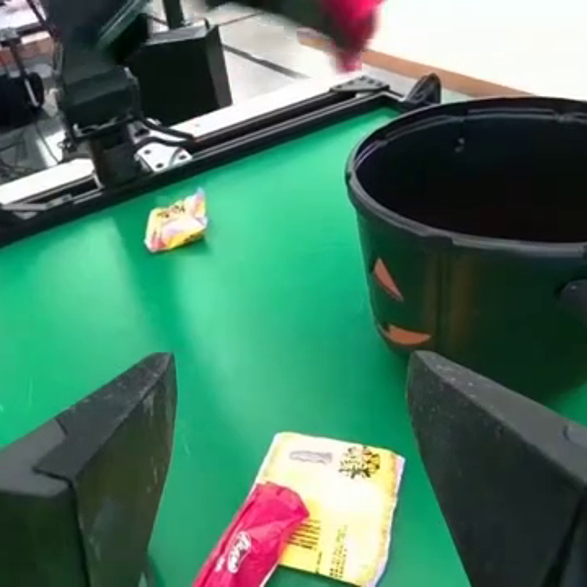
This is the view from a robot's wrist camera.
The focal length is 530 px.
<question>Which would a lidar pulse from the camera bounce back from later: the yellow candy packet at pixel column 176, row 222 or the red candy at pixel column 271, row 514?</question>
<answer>the yellow candy packet</answer>
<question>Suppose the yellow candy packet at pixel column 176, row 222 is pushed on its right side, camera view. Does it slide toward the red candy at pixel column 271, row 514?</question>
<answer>no</answer>
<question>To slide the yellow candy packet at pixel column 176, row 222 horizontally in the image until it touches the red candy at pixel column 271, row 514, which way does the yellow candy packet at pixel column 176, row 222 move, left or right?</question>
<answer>right</answer>
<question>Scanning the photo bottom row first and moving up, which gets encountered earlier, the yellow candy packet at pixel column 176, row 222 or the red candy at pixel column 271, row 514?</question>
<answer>the red candy</answer>
